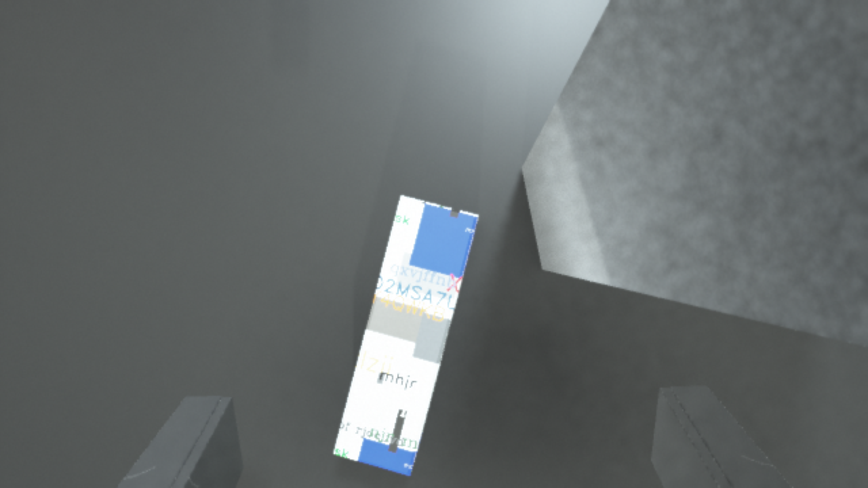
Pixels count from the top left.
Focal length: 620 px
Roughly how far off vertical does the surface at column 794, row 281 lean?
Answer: ~0 degrees
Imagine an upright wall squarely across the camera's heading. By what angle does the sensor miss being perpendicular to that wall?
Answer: ~4 degrees
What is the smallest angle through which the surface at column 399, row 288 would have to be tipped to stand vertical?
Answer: ~90 degrees
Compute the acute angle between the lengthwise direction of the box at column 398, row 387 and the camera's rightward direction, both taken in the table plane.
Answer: ~75 degrees
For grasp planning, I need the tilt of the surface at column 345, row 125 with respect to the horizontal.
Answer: ~0 degrees
